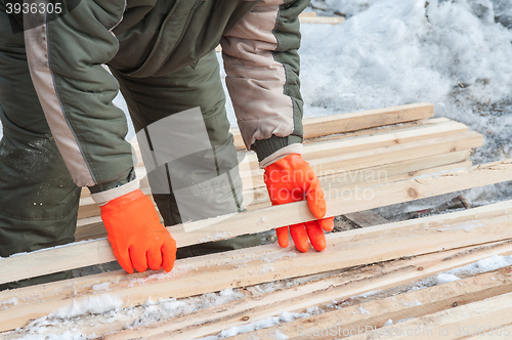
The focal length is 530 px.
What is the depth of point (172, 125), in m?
1.281
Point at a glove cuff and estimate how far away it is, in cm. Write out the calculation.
Pixel: (281, 155)
Endpoints: (259, 165), (301, 144)
Apparent span = √((301 - 259)² + (165 - 144)²) = 47 px
Physical span ≈ 9.5 cm
Distance = focal length · physical span / apparent span = 530 · 9.5 / 47 = 107.1 cm
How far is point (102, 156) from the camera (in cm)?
91.2
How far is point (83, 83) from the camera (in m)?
0.880
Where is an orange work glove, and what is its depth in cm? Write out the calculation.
Pixel: (295, 189)
Endpoints: (284, 158), (320, 251)
Apparent span = √((320 - 284)² + (251 - 158)²) = 100 px
Physical span ≈ 20.2 cm
Distance = focal length · physical span / apparent span = 530 · 20.2 / 100 = 107.1 cm
